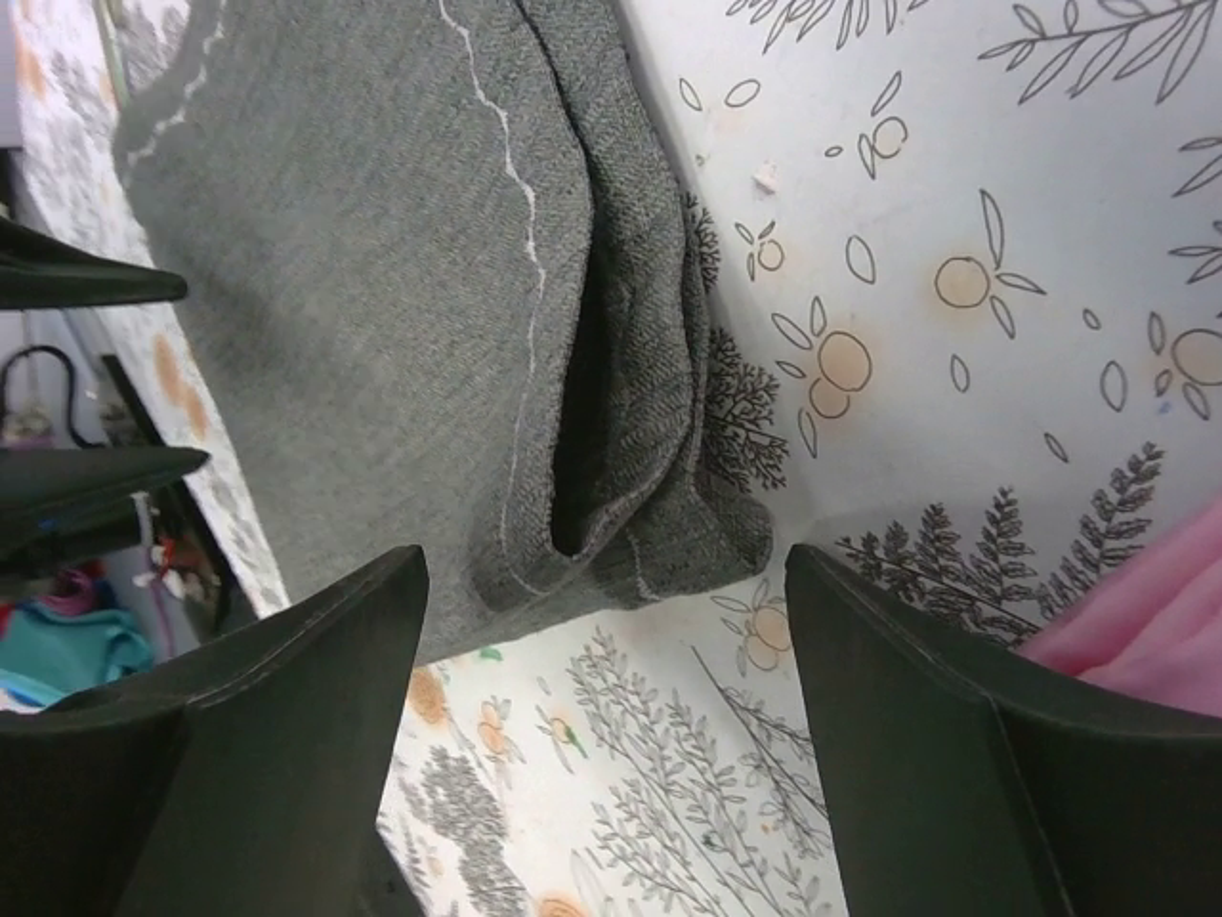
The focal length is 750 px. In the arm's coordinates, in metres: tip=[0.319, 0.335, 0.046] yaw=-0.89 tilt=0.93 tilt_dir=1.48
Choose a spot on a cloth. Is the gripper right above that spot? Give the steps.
Cloth: pixel (443, 316)
Where the gripper would land: (608, 561)
Offset right in the picture ≈ -0.087 m
Offset up in the picture ≈ 0.042 m
Picture right, in the arm's axes = (cos(yaw), sin(yaw)) = (cos(-0.89), sin(-0.89)) = (0.629, -0.777)
Picture up, in the arm's axes = (-sin(yaw), cos(yaw)) = (0.777, 0.629)
Move = offset right × picture right + offset up × picture up = -0.087 × (0.629, -0.777) + 0.042 × (0.777, 0.629) = (-0.022, 0.094) m
Goal = tip + move = (0.319, 0.335) + (-0.022, 0.094) = (0.297, 0.429) m
Length of the move = √((-0.022)² + 0.094²) = 0.097 m
Lined up (within 0.02 m)? 0.097 ≥ 0.02, so no
